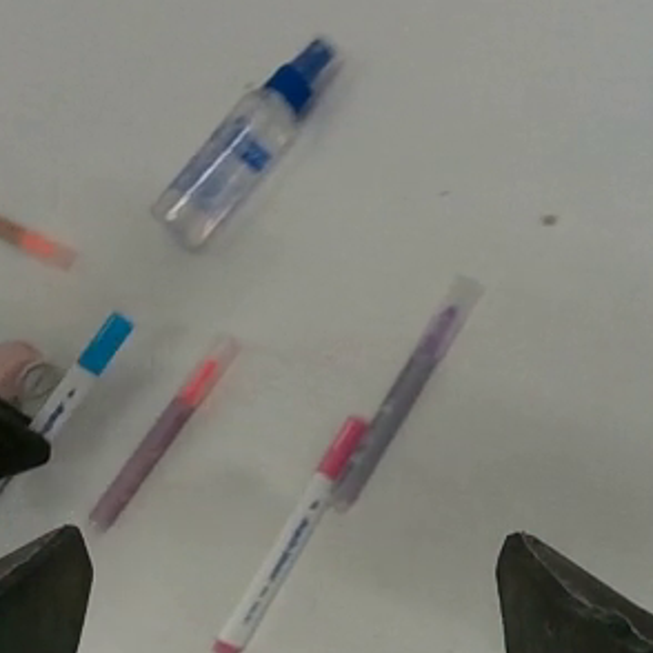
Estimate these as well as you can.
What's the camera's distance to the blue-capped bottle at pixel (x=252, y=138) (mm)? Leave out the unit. 461
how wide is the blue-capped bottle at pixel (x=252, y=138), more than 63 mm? Nope
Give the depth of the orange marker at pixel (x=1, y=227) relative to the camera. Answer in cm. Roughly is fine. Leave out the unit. 55
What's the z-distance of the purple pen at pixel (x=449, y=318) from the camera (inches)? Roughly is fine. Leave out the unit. 16
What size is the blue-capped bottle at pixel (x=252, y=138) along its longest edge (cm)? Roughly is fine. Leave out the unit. 13
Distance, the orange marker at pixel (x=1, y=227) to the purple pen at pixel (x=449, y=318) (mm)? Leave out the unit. 314
